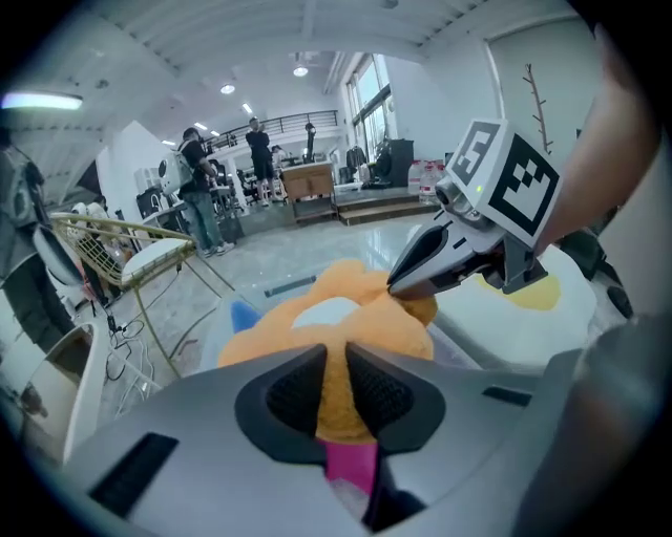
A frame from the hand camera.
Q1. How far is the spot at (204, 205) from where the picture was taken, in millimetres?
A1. The depth is 1421 millimetres.

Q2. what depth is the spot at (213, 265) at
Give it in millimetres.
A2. 1463 millimetres, roughly.

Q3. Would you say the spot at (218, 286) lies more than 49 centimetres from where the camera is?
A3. Yes.

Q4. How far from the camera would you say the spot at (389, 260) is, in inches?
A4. Close to 41.4 inches.

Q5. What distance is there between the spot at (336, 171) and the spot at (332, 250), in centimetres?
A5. approx 771.4 centimetres

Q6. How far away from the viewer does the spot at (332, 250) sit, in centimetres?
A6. It's roughly 132.7 centimetres from the lens.

